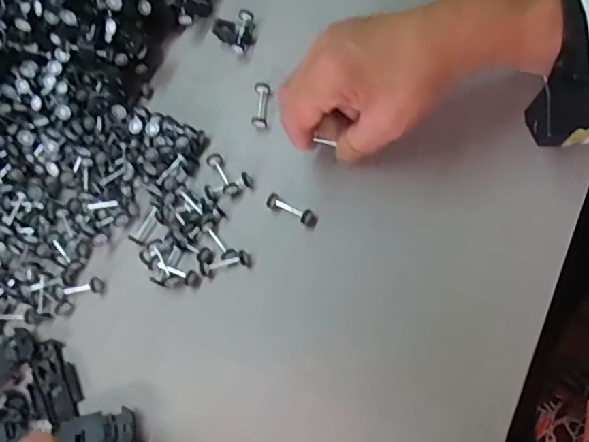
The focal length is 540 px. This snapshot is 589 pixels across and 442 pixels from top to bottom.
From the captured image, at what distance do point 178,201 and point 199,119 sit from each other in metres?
0.065

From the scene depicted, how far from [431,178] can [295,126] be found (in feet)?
0.318

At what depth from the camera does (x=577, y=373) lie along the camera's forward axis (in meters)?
0.375

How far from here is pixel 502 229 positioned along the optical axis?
352 millimetres

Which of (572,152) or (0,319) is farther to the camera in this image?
(0,319)

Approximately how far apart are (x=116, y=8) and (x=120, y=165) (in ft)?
0.355

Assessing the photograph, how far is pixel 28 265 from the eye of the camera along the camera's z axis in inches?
15.71

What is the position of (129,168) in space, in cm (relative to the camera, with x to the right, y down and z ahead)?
(-11.3, -3.6, 40.4)

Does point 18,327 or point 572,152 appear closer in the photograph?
point 572,152

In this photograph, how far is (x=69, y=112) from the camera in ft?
1.340

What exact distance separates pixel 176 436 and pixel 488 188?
25.2 centimetres

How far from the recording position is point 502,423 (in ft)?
1.130

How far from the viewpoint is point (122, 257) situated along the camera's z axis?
1.279ft

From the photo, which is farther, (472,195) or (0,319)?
(0,319)

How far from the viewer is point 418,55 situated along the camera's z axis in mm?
289

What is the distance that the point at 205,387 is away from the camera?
1.181 feet

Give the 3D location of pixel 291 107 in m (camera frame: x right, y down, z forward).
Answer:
(0.000, -0.066, 0.322)

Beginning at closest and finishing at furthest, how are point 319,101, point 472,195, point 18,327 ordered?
point 319,101
point 472,195
point 18,327

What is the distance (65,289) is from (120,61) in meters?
0.164

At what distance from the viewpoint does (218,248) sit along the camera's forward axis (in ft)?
1.223

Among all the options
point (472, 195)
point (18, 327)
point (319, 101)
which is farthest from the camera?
point (18, 327)

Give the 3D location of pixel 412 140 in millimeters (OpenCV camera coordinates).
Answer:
(79, -53, 351)

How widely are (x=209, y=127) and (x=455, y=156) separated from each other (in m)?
0.177
